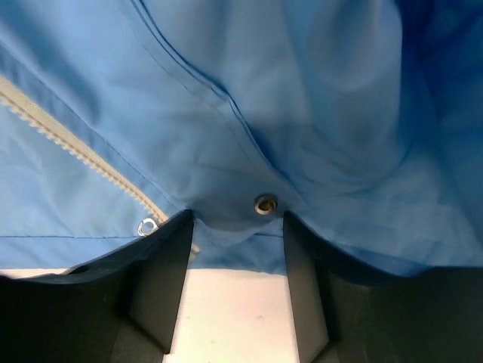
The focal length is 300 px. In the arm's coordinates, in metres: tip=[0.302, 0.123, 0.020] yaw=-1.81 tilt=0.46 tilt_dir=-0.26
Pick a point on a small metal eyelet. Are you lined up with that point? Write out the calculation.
Small metal eyelet: pixel (264, 205)
Going straight down, the gripper lands at: (236, 217)
Error right in the picture ≈ 0.013 m
Error up in the picture ≈ 0.010 m
Picture right, in the arm's axes = (cos(yaw), sin(yaw)) = (cos(-1.81), sin(-1.81)) = (-0.237, -0.972)
Picture up, in the arm's axes = (-sin(yaw), cos(yaw)) = (0.972, -0.237)
Move = error right * picture right + error up * picture up = 0.013 * (-0.237, -0.972) + 0.010 * (0.972, -0.237) = (0.007, -0.015) m
Target = tip + move = (0.302, 0.123) + (0.007, -0.015) = (0.309, 0.108) m
Distance to move = sqrt(0.007^2 + (-0.015)^2) = 0.017 m
Lined up (within 0.02 m)? 0.017 < 0.02, so yes
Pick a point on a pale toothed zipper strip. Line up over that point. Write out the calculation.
Pale toothed zipper strip: pixel (72, 144)
Going straight down, the gripper lands at: (236, 217)
Error right in the picture ≈ -0.073 m
Error up in the picture ≈ 0.039 m
Picture right, in the arm's axes = (cos(yaw), sin(yaw)) = (cos(-1.81), sin(-1.81)) = (-0.237, -0.972)
Picture up, in the arm's axes = (-sin(yaw), cos(yaw)) = (0.972, -0.237)
Move = error right * picture right + error up * picture up = -0.073 * (-0.237, -0.972) + 0.039 * (0.972, -0.237) = (0.055, 0.062) m
Target = tip + move = (0.302, 0.123) + (0.055, 0.062) = (0.357, 0.185) m
Distance to move = sqrt(0.055^2 + 0.062^2) = 0.083 m
Lined up to begin with (within 0.02 m)? 0.083 >= 0.02, so no
